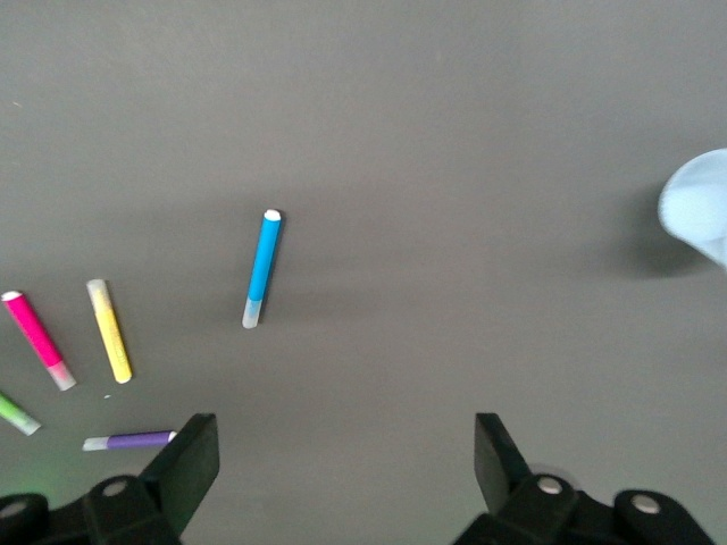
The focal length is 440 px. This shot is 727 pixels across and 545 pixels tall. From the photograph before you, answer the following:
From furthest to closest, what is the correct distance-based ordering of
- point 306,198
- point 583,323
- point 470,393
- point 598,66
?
point 470,393, point 583,323, point 306,198, point 598,66

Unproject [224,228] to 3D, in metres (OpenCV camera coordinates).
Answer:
(-0.138, -0.044, 0.426)

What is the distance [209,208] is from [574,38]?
341 mm

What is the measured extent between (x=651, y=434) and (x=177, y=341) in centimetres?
53.7

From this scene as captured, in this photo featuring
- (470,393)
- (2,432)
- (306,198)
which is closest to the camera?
(306,198)

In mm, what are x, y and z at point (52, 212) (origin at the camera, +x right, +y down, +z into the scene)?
(-314, -61, 436)

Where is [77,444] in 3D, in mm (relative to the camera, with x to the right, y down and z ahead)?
(-384, 227, 579)

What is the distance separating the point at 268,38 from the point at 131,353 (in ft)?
1.225

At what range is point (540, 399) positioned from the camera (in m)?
0.476

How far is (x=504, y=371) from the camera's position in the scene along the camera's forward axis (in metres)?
0.466

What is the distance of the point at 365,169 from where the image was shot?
1.277 feet

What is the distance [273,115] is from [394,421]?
354mm

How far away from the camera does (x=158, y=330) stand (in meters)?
0.486

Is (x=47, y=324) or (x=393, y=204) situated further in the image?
(x=47, y=324)

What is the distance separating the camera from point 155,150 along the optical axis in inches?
15.73

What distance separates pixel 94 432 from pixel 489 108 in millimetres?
603

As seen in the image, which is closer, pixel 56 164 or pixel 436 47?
pixel 436 47

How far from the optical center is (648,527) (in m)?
0.089

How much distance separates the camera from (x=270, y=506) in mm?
594

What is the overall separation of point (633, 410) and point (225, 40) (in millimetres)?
539

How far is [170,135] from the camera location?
0.393 meters

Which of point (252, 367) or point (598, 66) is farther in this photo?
point (252, 367)

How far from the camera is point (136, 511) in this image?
0.325 ft
